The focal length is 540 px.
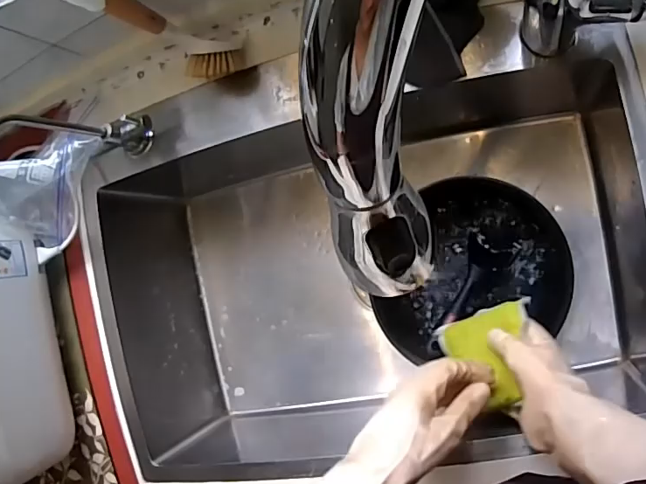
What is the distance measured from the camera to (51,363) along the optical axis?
0.60 m

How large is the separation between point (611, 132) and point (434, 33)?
0.30 metres

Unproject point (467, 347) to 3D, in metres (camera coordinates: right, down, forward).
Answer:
(0.143, 0.105, 0.515)

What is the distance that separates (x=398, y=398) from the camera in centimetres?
42.0

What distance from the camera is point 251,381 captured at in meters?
0.81

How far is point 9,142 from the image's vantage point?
26.55 inches

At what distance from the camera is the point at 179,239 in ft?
2.68

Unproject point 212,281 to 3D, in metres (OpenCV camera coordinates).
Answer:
(-0.171, 0.059, 0.821)

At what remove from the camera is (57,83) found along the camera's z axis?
609 millimetres

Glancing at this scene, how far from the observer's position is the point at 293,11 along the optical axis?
0.55 metres

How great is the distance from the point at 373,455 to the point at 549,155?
0.48m

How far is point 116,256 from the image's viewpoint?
0.65 meters

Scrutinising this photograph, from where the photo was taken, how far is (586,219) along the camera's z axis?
0.64 meters

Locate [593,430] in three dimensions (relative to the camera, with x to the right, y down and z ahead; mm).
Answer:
(210, 146, 366)
